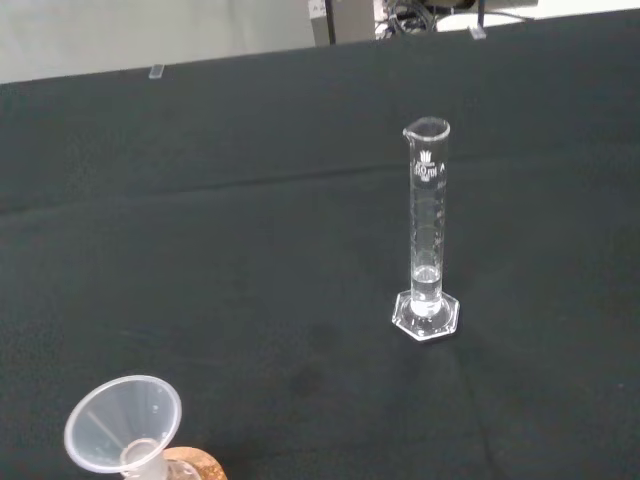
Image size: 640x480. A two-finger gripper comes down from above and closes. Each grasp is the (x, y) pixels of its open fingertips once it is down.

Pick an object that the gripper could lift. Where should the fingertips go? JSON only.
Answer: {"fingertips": [[377, 159], [476, 165]]}

